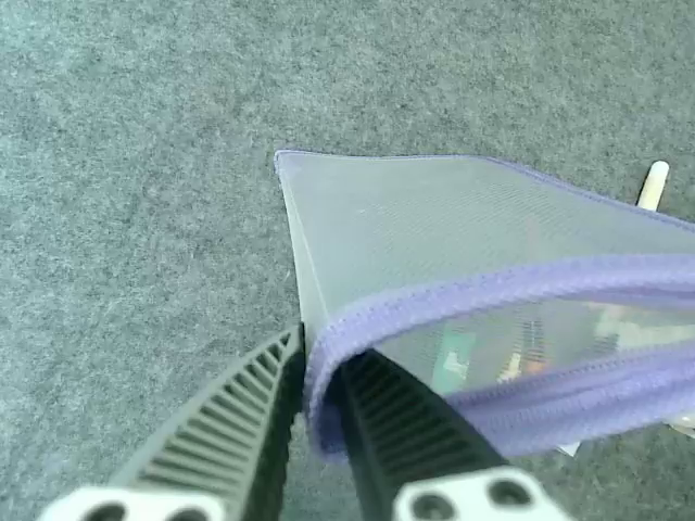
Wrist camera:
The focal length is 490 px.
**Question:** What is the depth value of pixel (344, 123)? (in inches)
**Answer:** around 11.9 inches

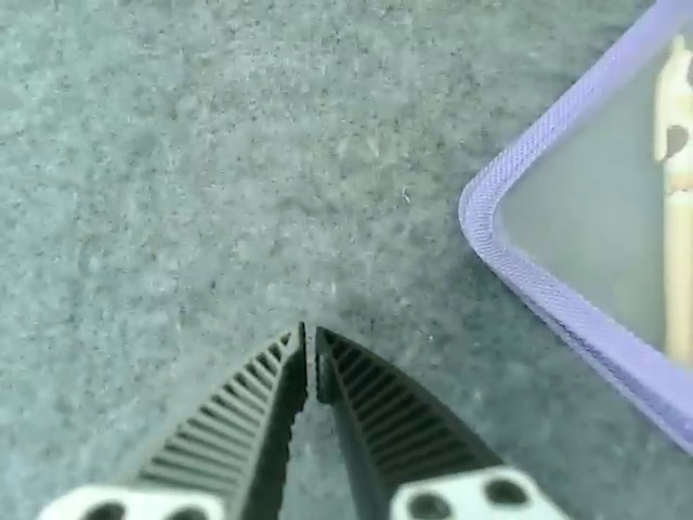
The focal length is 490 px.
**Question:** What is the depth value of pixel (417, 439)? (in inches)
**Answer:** around 3.6 inches

